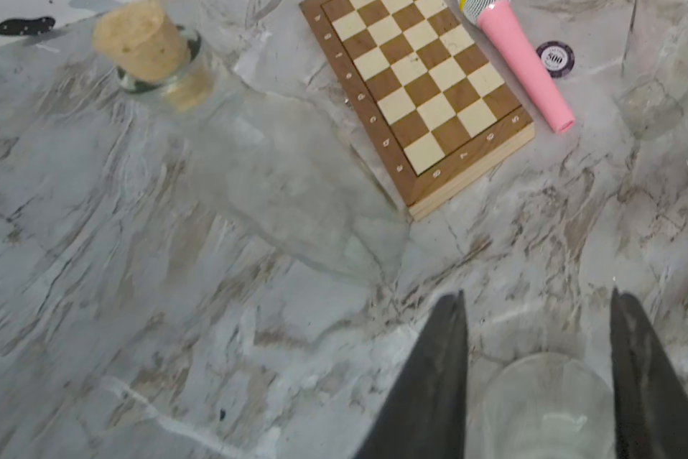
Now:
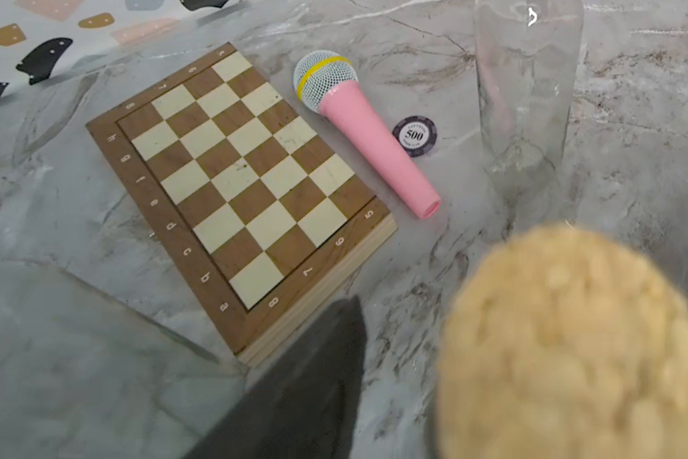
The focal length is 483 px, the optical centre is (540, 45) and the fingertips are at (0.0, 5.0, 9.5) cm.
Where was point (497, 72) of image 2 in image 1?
[650, 15]
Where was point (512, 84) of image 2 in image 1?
[661, 28]
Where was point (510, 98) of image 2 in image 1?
[656, 41]
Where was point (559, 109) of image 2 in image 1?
out of view
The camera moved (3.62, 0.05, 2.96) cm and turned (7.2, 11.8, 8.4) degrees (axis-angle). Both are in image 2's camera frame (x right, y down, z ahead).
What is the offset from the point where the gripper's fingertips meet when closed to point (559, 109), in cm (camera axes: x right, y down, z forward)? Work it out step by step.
Match in image 1: out of view, so can't triangulate
Estimated depth ≈ 33.3 cm
Right of the camera ≈ 1.2 cm
Down from the camera ≈ 4.1 cm
Offset = (right, down, depth) − fingertips = (1.2, 4.1, 33.3) − (0.0, 5.0, 9.5) = (1.2, -0.9, 23.8) cm
Would closing now pinch that exact spot? no
